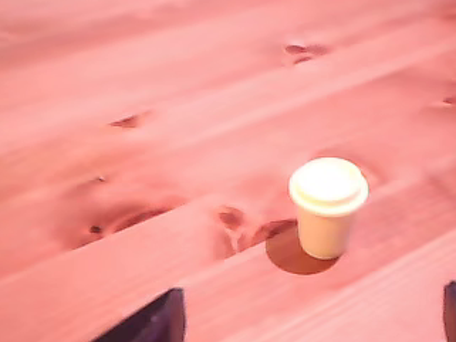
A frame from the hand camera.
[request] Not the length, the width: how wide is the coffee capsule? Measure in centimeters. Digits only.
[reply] 2.8
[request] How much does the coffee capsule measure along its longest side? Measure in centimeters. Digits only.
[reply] 5.1
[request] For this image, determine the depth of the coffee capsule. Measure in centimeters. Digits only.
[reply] 29.2
